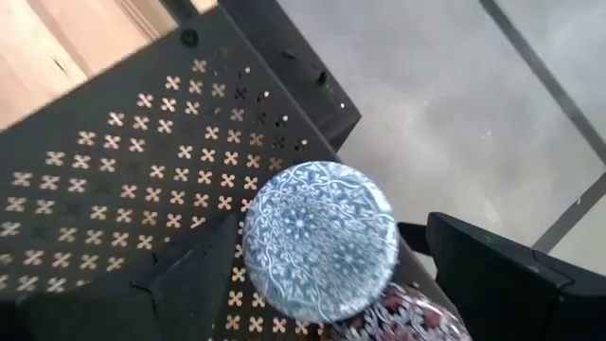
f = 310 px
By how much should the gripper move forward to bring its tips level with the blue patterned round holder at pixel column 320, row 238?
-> 0.005m
